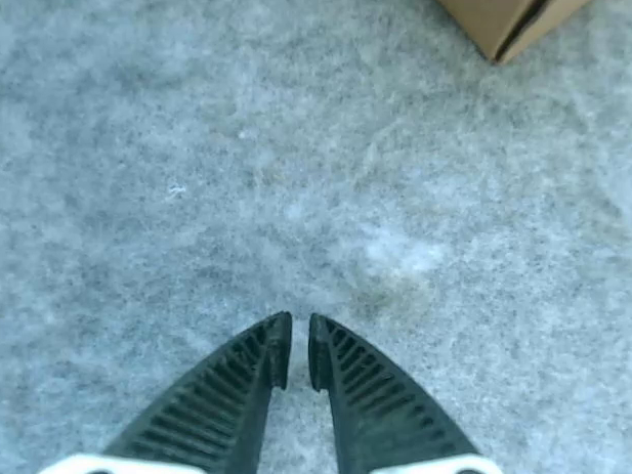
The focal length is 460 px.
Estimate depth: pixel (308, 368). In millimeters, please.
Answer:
128 mm
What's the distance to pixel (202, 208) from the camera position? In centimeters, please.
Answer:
14.2 cm
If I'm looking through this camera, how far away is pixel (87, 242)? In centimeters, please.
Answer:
14.1 cm
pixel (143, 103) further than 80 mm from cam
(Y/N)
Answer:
Y
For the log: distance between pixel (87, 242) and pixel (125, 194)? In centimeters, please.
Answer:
1.8 cm
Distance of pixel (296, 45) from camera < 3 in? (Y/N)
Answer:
N
